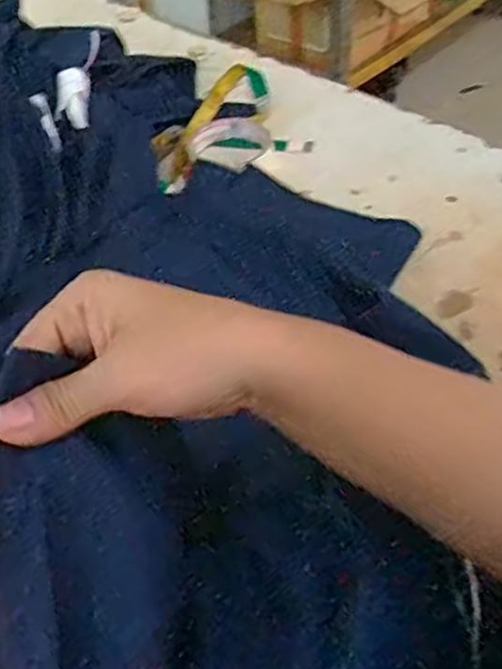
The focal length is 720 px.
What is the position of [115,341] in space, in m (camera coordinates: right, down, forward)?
(-0.052, 0.002, 0.277)

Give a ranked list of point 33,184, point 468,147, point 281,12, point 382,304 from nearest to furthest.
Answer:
point 382,304 < point 33,184 < point 468,147 < point 281,12

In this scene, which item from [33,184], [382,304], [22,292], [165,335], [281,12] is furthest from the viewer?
[281,12]

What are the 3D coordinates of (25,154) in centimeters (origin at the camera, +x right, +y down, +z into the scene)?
(-20.8, -16.4, 62.9)

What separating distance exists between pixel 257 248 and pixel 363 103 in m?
0.297

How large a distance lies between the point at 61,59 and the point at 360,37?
1.242 m

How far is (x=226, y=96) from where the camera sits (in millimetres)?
753

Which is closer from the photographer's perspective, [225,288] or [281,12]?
[225,288]

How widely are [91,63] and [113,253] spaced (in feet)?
0.812

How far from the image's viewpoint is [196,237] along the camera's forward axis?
0.583 m

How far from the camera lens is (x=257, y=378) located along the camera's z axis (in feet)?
0.966

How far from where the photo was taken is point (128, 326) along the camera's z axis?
280 millimetres

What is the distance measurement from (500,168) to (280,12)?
1.391 meters

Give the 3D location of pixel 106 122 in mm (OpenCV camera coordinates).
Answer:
(-147, -215, 699)

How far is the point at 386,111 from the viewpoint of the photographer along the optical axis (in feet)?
2.428

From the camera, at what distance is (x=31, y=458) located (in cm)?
27.2

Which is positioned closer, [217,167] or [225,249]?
[225,249]

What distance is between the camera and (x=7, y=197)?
59.4 centimetres

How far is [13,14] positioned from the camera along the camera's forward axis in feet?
2.433

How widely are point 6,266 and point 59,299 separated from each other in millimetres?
300

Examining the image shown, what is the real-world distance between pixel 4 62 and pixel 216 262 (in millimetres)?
337

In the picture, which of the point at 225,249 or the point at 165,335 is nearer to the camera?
the point at 165,335

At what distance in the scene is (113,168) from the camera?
65.3 centimetres
